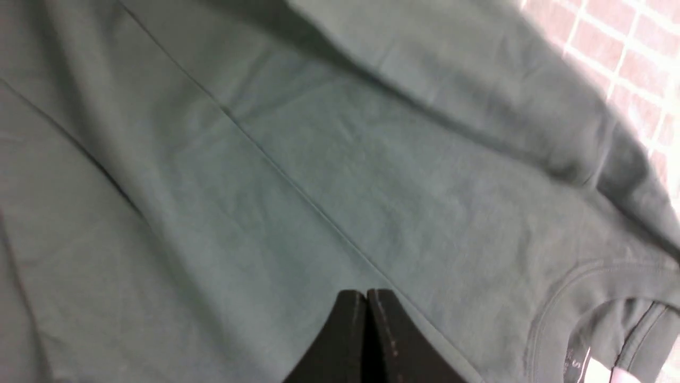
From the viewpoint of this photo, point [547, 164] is 14.9 inches away.
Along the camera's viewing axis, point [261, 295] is 12.2 inches out.
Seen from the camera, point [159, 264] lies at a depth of 12.0 inches.
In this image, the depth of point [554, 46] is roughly 16.2 inches.
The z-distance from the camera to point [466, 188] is 14.2 inches.
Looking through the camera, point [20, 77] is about 12.5 inches away.
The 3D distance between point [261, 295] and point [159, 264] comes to 2.6 inches.
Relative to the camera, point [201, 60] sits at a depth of 13.4 inches.
